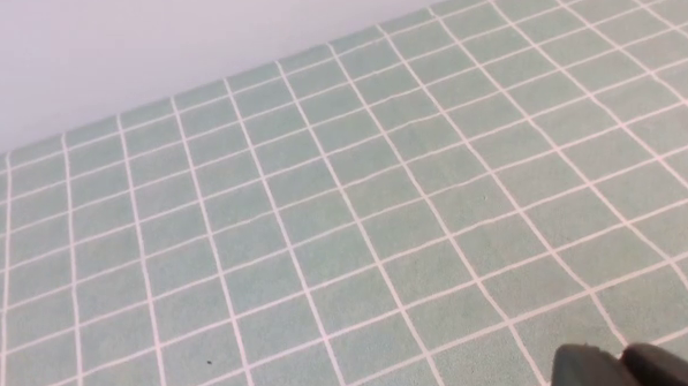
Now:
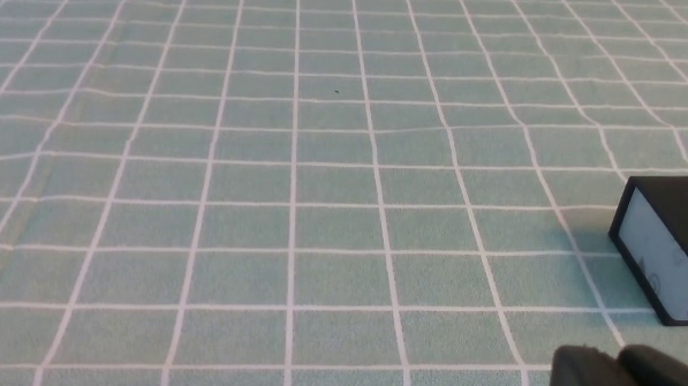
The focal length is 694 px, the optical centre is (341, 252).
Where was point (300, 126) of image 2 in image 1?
out of view
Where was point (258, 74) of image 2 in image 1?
[116, 366]
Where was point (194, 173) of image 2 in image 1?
out of view
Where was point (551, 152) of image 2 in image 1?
[467, 382]
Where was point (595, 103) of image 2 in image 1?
[494, 267]
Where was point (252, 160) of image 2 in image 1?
out of view
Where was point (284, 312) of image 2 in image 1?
out of view
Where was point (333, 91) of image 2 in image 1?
[206, 364]
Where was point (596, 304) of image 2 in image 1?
out of view
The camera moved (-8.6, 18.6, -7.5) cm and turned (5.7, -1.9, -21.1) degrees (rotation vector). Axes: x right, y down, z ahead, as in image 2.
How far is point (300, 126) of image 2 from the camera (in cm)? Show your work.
In image 1: out of view, so can't triangulate
Depth ≈ 44.2 cm
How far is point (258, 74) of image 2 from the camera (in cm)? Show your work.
In image 1: (116, 366)
Lens distortion: small
Without the rotation = (116, 366) rotated by (-5.7, 1.9, 21.1) degrees = (99, 349)
Parallax in y = 349 − 74 = 275 px
Pixels from centre = 349 − 252 = 97 px
Depth = (focal length × move down − pixels from centre × move ahead) / parallax = (694 × 18.6 − 97 × (-7.5)) / 275 = (12908.4 − (-727.5)) / 275 = 13635.9 / 275 = 49.6 cm
